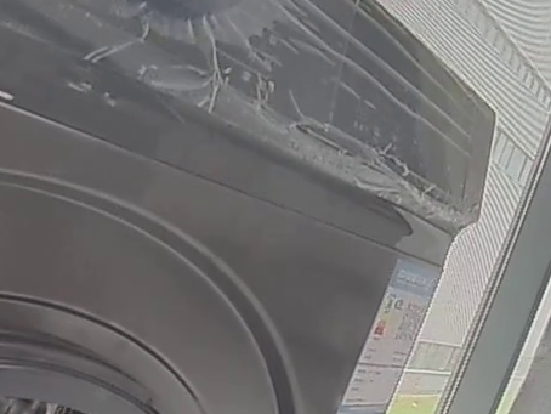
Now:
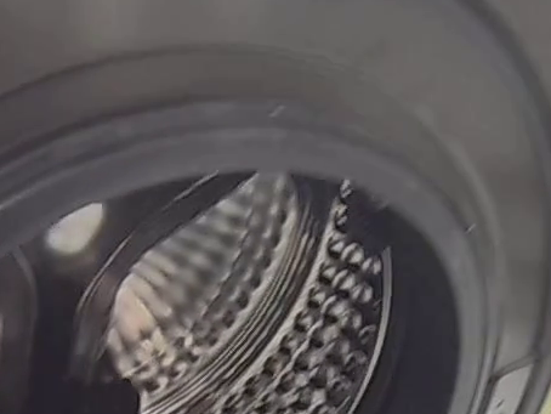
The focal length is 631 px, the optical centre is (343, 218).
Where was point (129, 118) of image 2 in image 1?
out of view
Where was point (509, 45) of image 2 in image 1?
[199, 264]
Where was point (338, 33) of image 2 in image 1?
[16, 275]
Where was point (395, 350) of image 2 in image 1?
out of view
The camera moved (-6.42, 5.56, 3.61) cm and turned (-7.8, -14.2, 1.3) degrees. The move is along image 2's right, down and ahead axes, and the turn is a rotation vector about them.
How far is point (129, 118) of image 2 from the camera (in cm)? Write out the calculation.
Match in image 1: out of view, so can't triangulate
Depth by eye ≈ 18.1 cm
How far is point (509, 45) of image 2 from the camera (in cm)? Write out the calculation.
Match in image 1: (199, 264)
Lens distortion: too large to triangulate
Depth by eye ≈ 25.8 cm
